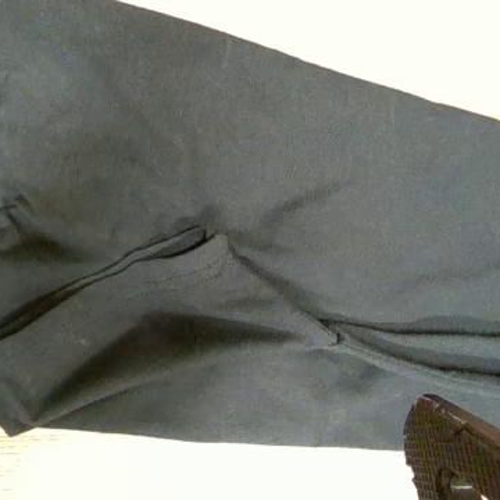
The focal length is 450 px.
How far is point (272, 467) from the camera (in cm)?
27.4
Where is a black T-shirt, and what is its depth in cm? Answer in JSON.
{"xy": [257, 247], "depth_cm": 24.6}
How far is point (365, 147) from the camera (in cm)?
23.9
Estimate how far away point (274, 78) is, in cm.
23.1
